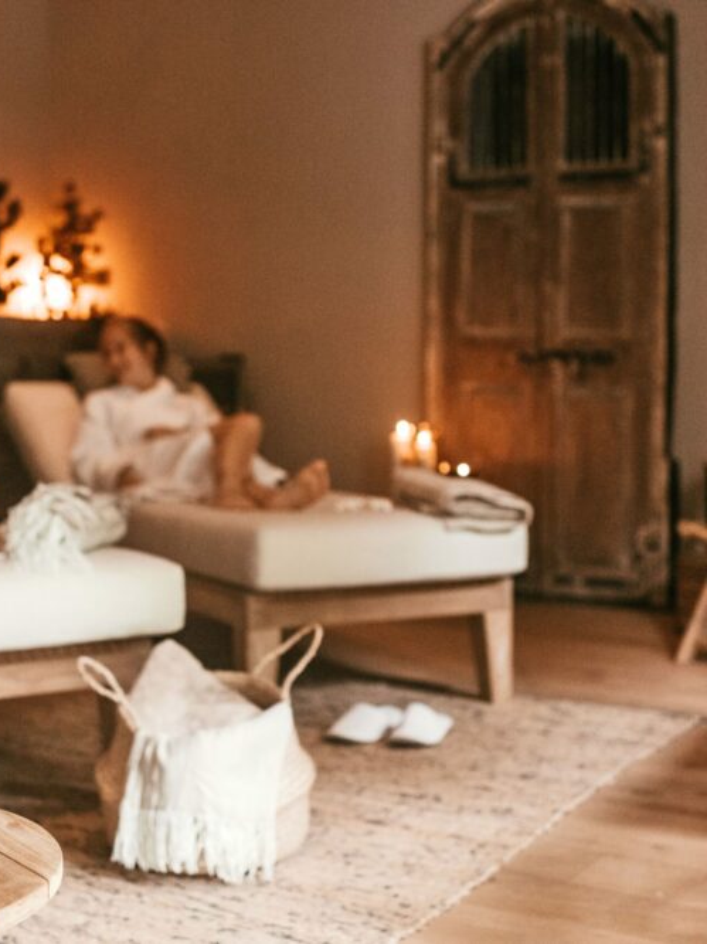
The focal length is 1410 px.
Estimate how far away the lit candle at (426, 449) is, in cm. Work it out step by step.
Endpoints: (425, 422), (427, 469)
True size: about 17.9 cm
Size in pixels = sqrt((427 - 425)^2 + (469 - 422)^2) = 47 px
Distance from the camera = focal length * true size / size in pixels = 1410 * 17.9 / 47 = 537.0 cm
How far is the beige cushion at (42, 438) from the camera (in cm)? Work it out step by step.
Endpoints: (43, 381), (43, 482)
True size: about 32.0 cm
Size in pixels = 482 - 381 = 101 px
Distance from the camera = focal length * true size / size in pixels = 1410 * 32.0 / 101 = 446.7 cm
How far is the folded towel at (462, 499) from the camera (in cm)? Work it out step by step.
Endpoints: (392, 488), (533, 517)
True size: about 34.8 cm
Size in pixels = sqrt((533 - 392)^2 + (517 - 488)^2) = 144 px
Distance from the camera = focal length * true size / size in pixels = 1410 * 34.8 / 144 = 340.7 cm
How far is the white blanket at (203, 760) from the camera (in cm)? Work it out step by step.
Endpoints: (175, 643), (175, 875)
True size: about 36.2 cm
Size in pixels = 875 - 643 = 232 px
Distance from the camera = focal length * true size / size in pixels = 1410 * 36.2 / 232 = 220.0 cm
